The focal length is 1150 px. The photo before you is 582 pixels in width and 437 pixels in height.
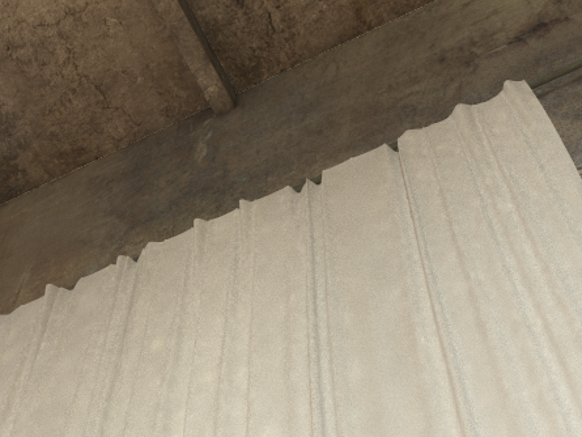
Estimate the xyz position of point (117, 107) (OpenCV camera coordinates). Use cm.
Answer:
(-162, -102, 1079)

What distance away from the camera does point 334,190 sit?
7.59 metres

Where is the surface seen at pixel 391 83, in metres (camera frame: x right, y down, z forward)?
(0.80, -1.06, 9.18)

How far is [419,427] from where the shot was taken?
5.08 m

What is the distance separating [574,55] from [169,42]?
3.97 metres

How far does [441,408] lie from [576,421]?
642mm

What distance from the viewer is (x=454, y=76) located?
8.71 metres

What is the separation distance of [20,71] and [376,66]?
3.34 meters

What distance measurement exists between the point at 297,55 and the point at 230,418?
5.38 meters

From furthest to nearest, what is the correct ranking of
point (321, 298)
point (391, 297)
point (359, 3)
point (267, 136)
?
point (359, 3) > point (267, 136) > point (321, 298) > point (391, 297)

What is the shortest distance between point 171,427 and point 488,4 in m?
5.14

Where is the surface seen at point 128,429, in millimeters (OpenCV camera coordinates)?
(-878, 1143, 6153)

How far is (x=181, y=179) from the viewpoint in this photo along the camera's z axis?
9.53 metres

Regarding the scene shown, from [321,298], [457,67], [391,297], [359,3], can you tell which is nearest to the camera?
[391,297]

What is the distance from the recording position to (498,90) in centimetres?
812

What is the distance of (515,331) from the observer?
533cm

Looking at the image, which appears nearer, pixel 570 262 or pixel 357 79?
pixel 570 262

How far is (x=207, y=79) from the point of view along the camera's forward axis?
33.7 feet

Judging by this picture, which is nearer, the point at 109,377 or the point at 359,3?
the point at 109,377

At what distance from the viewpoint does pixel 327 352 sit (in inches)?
236

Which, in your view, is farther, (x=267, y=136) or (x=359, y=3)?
(x=359, y=3)

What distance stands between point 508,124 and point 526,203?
108 centimetres

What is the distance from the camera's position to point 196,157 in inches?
386
